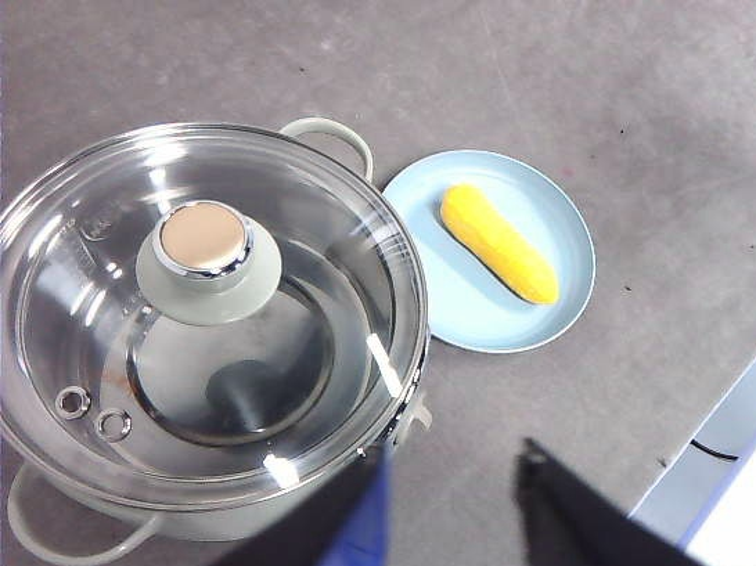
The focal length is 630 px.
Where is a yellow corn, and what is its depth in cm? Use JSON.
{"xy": [468, 215], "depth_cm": 53.4}
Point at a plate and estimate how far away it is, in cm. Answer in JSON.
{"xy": [475, 314], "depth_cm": 53.8}
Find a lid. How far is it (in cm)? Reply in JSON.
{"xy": [213, 314], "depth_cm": 32.1}
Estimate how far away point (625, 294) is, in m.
0.58
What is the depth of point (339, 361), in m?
0.46
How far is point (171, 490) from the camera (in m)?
0.32
